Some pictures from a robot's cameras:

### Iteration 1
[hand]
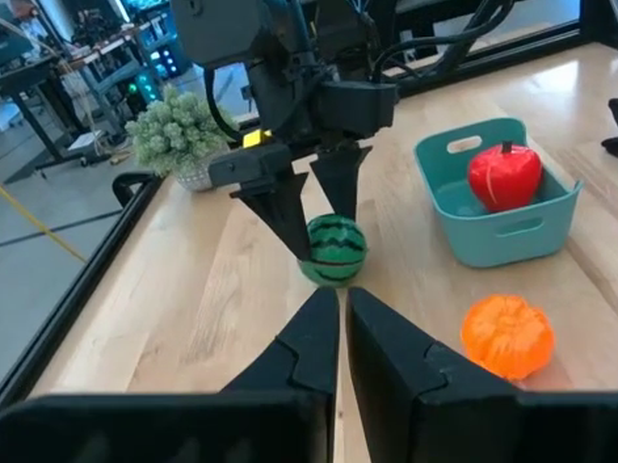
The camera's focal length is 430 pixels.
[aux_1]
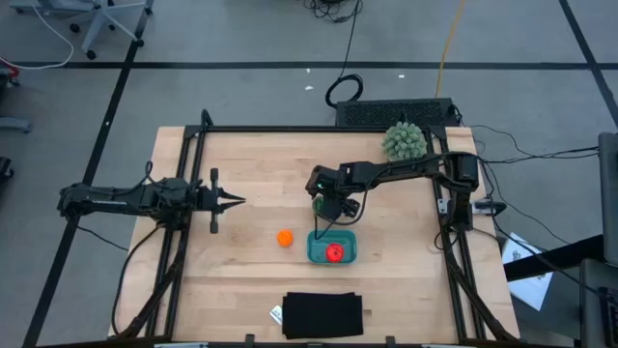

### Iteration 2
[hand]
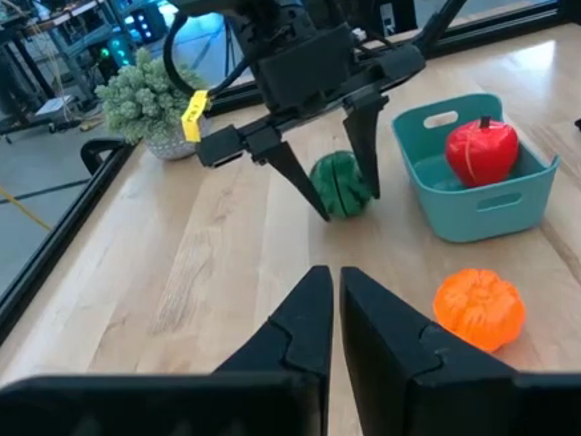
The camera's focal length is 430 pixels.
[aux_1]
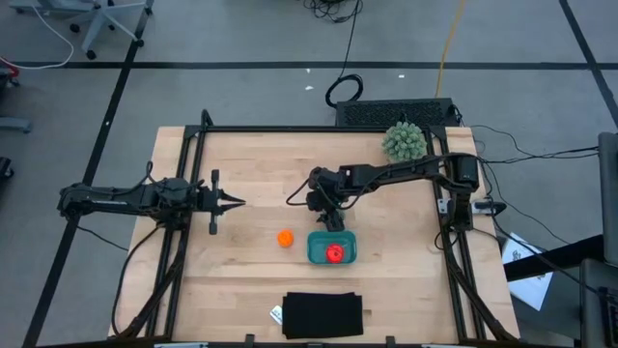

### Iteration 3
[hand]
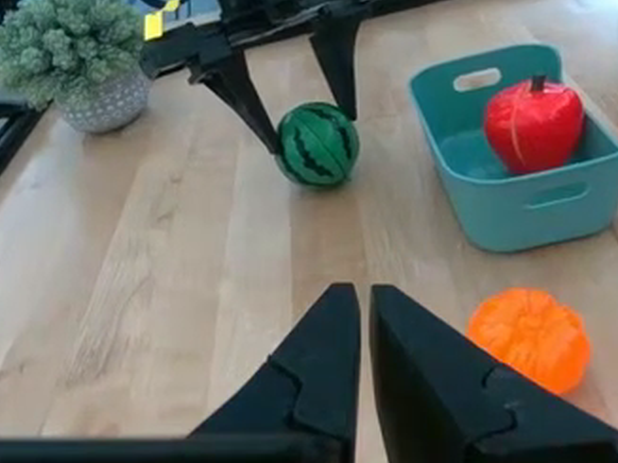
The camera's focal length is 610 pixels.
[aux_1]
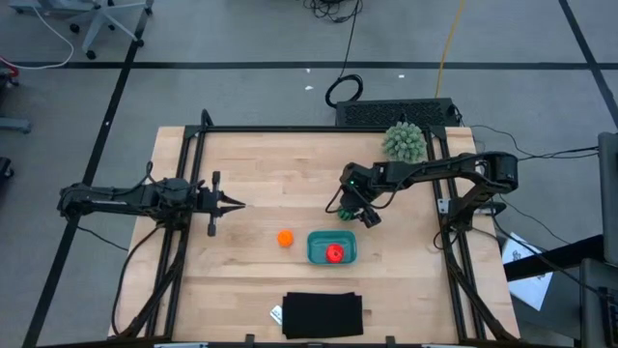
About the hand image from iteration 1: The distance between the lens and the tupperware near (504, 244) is 32.4 centimeters.
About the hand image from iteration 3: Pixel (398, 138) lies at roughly 48.0 centimeters from the camera.
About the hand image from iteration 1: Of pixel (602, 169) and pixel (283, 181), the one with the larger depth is pixel (602, 169).
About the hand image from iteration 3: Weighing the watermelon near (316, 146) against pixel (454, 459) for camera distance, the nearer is pixel (454, 459).
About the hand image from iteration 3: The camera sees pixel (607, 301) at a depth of 30.8 centimeters.
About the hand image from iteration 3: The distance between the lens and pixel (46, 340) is 39.2 centimeters.
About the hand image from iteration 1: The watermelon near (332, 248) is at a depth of 35.5 centimeters.
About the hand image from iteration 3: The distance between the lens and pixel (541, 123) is 36.0 centimeters.
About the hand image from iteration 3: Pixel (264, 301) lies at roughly 37.3 centimeters from the camera.
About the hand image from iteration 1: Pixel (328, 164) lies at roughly 40.1 centimeters from the camera.
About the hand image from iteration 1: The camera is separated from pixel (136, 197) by 67.5 centimeters.
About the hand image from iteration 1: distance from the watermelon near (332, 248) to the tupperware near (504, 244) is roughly 13.3 centimeters
